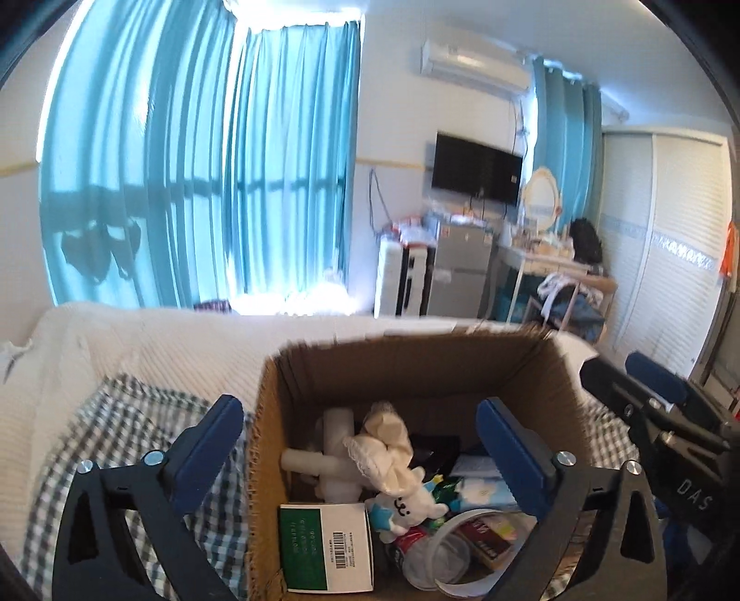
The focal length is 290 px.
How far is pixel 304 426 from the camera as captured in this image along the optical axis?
0.309 meters

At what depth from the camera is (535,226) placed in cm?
184.4

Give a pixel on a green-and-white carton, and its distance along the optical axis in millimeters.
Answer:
[323, 545], 181 millimeters

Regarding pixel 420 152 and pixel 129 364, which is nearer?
pixel 129 364

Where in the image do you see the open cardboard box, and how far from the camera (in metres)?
(268, 416), 0.204 metres

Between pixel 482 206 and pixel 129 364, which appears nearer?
pixel 129 364

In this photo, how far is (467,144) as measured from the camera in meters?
1.667

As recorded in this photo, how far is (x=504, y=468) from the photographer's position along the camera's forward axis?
0.079 metres

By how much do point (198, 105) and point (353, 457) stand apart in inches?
73.65

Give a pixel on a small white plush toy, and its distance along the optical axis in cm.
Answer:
(407, 502), 20.7 cm

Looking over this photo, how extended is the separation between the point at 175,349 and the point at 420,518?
1.445 feet

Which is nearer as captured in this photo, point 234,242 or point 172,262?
point 172,262

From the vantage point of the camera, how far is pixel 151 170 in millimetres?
869

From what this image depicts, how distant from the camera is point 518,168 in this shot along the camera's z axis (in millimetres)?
1738

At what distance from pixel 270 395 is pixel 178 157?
1.507m

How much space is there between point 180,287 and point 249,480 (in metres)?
1.461

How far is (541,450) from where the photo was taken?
0.068 m

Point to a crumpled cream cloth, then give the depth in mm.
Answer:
(385, 428), 246 mm

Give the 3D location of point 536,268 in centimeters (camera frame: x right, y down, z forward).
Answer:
(121.0, -33.2, 166.8)

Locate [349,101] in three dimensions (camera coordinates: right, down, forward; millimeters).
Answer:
(-72, -1547, 1608)

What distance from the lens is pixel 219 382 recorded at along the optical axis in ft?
1.217
